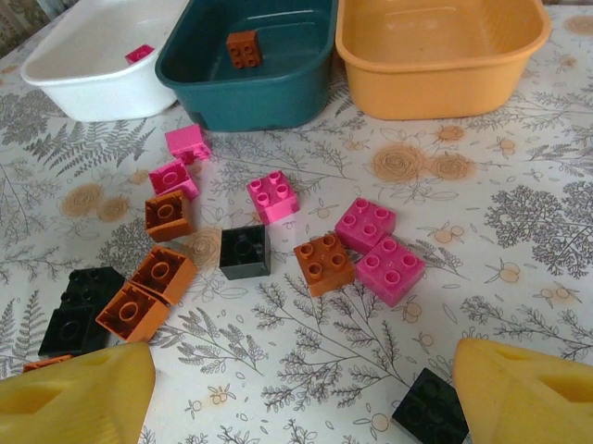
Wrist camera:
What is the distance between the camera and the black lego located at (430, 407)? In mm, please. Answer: 180 mm
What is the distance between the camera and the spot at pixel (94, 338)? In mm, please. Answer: 237 mm
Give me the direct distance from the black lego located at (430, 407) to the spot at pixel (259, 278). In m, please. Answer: 0.135 m
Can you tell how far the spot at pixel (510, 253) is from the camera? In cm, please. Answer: 24.1 cm
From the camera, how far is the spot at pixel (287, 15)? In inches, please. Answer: 18.2 in
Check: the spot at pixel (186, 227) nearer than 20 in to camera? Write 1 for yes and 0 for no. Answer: 1
